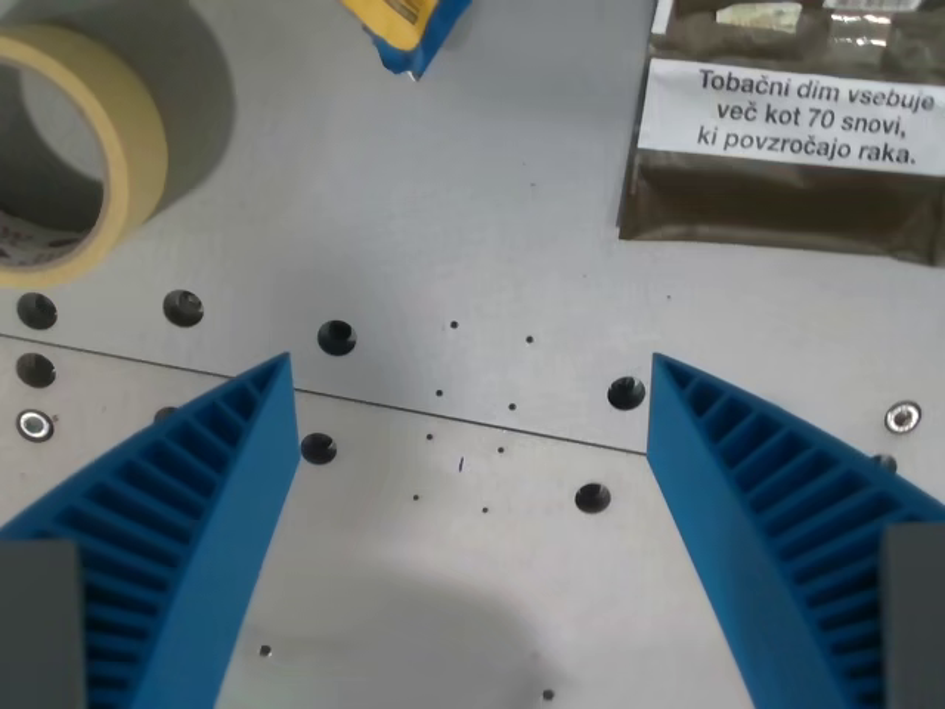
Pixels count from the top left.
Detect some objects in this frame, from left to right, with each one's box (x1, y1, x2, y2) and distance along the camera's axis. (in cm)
1. beige masking tape roll: [0, 25, 168, 288], 34.1 cm
2. brown tobacco pouch: [620, 0, 945, 264], 38.3 cm

